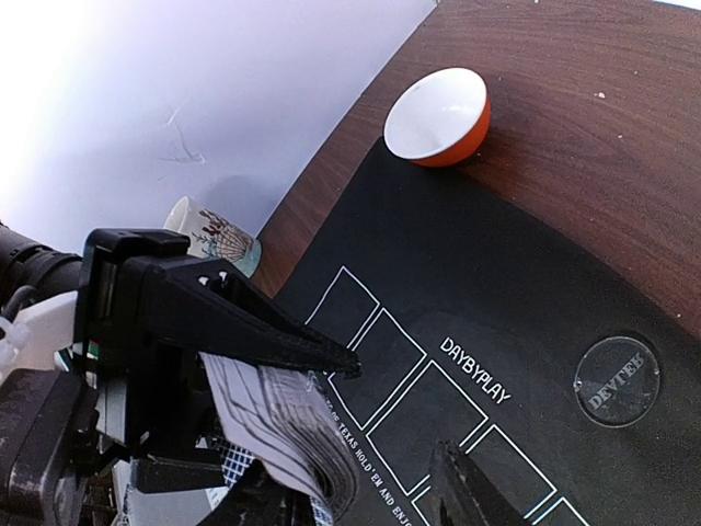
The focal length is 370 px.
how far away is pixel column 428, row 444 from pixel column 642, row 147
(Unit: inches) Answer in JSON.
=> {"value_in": 12.0}
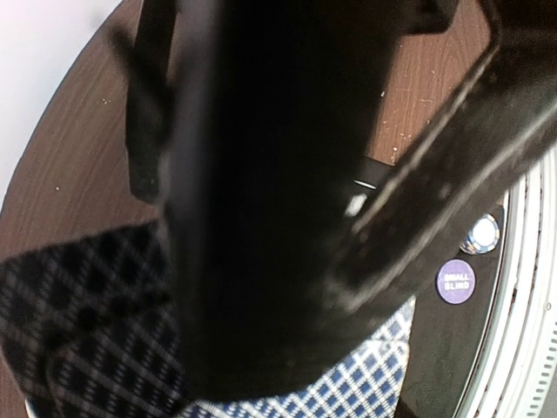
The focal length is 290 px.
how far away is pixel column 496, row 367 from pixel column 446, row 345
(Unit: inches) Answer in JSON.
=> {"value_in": 3.3}
